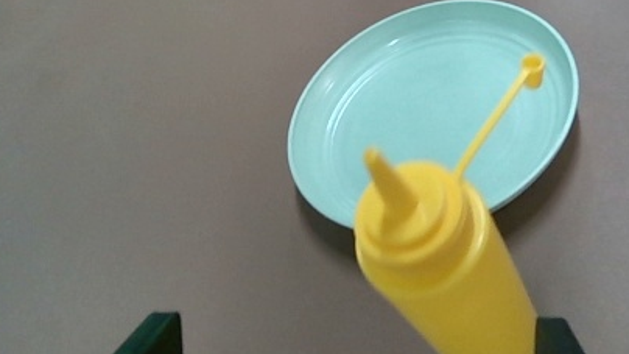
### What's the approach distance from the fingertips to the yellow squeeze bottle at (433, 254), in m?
Still 0.02 m.

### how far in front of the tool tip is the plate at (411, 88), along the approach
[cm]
28 cm ahead.

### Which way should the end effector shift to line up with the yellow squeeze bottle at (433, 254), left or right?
It's right for the yellow squeeze bottle at (433, 254).

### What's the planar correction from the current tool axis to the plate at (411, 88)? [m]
Move 0.02 m right and 0.04 m up.

